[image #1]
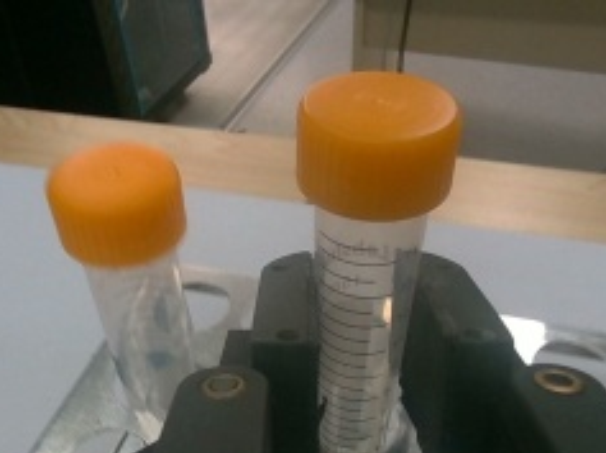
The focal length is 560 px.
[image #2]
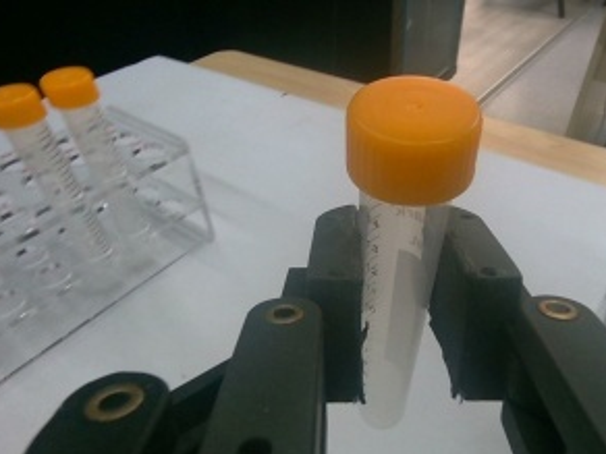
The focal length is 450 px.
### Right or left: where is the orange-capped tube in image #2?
Right.

